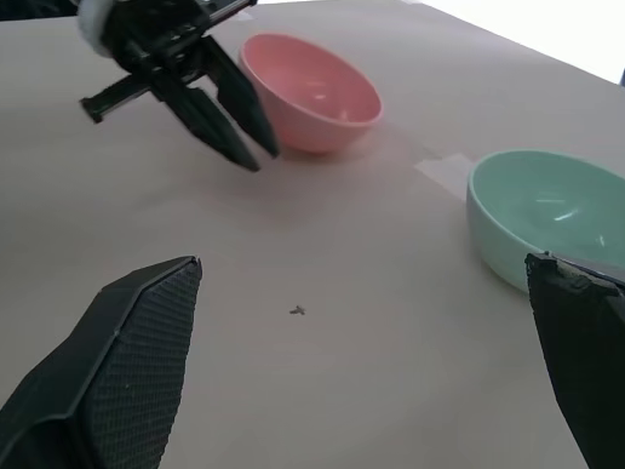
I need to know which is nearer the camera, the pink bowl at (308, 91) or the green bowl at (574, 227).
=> green bowl
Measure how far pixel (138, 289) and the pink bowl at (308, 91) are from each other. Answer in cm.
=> 37.3
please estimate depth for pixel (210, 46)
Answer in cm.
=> 28.2
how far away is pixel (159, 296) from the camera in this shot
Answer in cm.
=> 8.1
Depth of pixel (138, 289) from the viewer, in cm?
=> 7.8
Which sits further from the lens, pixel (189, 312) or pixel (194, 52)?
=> pixel (194, 52)
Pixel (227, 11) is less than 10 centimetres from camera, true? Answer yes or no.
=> no
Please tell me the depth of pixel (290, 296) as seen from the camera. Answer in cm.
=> 28.8
